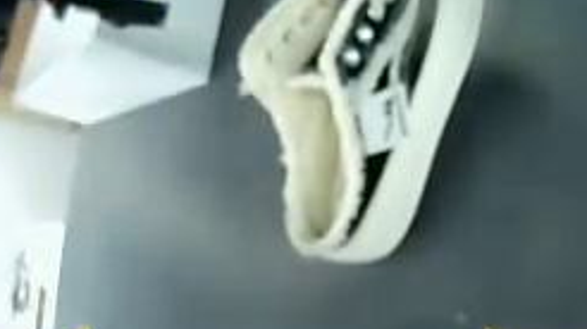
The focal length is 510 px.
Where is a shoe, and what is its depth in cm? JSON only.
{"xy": [356, 63], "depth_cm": 26.7}
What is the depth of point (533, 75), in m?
0.275
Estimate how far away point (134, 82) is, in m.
0.572
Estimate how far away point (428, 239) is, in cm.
30.5
